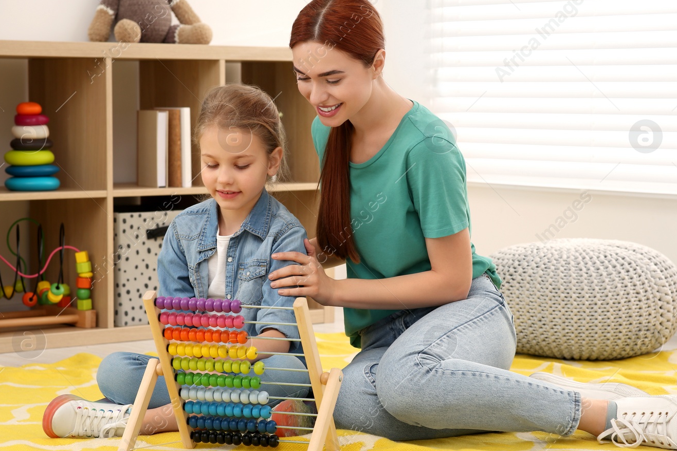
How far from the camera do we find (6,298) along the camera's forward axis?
5853mm

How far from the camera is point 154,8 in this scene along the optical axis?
6.07 meters

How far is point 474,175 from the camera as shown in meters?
7.14

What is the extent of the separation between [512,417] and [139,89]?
11.7ft

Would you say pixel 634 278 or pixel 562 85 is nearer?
pixel 634 278

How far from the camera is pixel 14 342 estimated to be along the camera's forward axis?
5.36m

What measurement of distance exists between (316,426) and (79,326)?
2851 millimetres

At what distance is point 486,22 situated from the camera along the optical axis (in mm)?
7011

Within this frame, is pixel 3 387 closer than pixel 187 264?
No

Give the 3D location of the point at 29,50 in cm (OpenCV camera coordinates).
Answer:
(-91, -51, 528)

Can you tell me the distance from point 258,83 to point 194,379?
3.59 m

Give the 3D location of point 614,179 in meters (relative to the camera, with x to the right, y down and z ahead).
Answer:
(0.96, -0.16, 6.24)

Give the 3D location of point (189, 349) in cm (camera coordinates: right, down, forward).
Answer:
(-26, 22, 312)

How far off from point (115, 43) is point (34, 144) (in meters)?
0.43

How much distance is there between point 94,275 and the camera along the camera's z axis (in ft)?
18.9

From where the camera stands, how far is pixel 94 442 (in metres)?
3.45

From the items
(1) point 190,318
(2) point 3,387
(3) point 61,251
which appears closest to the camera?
(1) point 190,318

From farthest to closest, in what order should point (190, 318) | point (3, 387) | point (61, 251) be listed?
point (61, 251)
point (3, 387)
point (190, 318)

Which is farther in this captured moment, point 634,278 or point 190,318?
point 634,278

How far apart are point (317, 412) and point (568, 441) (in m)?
0.48

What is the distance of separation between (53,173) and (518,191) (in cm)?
191

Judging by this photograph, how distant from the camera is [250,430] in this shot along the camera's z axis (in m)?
3.23

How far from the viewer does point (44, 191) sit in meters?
5.46
